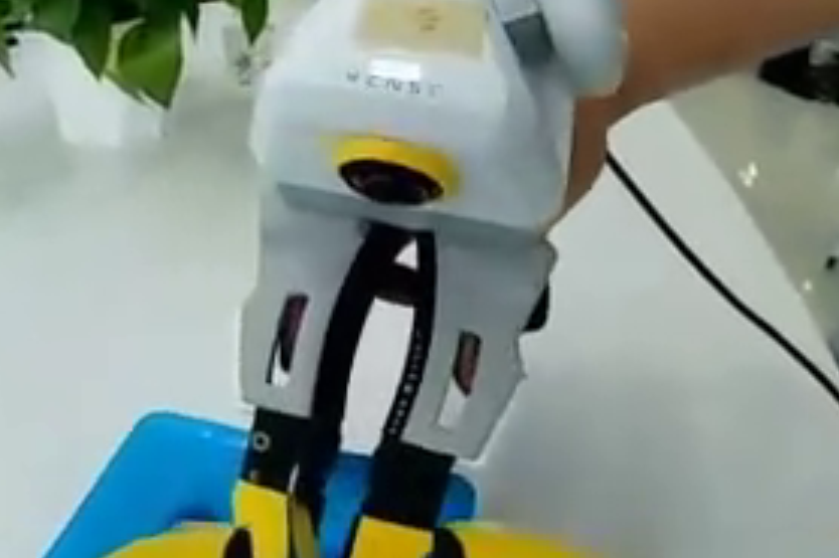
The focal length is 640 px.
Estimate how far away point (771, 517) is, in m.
0.224
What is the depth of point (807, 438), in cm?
26.3
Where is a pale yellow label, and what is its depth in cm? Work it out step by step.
Position in the image: (396, 19)
Endpoints: (361, 16), (484, 28)
Size in pixels = √((484 − 361)² + (28 − 16)²) = 124 px
Physical size ≈ 2.5 cm
Distance = focal length × physical size ÷ size in pixels = 640 × 2.5 ÷ 124 = 12.9 cm
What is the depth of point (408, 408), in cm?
16.7
